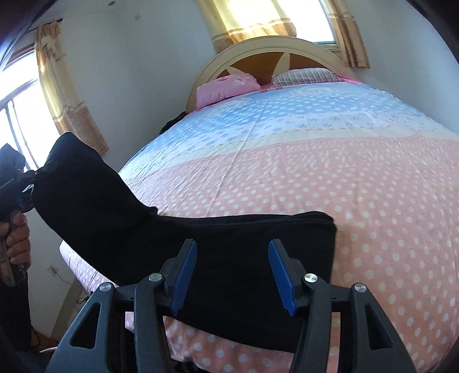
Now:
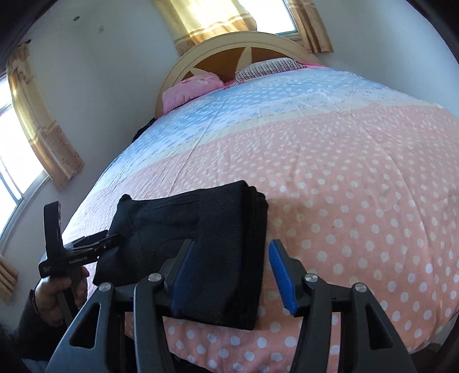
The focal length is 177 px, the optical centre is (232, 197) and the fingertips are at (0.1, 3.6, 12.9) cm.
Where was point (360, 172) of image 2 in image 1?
[413, 208]
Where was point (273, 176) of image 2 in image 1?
[337, 199]
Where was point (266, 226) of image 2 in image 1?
[334, 253]
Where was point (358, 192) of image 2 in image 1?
[411, 228]
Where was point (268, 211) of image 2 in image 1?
[336, 237]
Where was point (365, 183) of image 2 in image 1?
[417, 219]
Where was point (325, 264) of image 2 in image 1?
[382, 294]
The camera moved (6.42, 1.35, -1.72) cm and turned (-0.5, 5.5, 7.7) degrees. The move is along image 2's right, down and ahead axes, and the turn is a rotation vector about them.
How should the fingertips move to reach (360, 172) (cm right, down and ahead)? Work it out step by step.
In image 1: (413, 208)
Lens distortion: too large to triangulate
Depth ≈ 17.9 cm
Right of the camera ≈ 16.2 cm
Down from the camera ≈ -3.1 cm
From the fingertips = (right, down, depth) - fingertips = (16.2, -3.1, 17.9) - (0.1, 3.6, 12.9) = (16.1, -6.7, 5.0) cm
Is that point where the fingertips would close? no
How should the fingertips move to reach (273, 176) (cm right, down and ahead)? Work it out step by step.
In image 1: (337, 199)
Lens distortion: too large to triangulate
Depth ≈ 23.9 cm
Right of the camera ≈ 5.7 cm
Down from the camera ≈ -3.0 cm
From the fingertips = (right, down, depth) - fingertips = (5.7, -3.0, 23.9) - (0.1, 3.6, 12.9) = (5.6, -6.6, 11.0) cm
Is that point where the fingertips would close? no
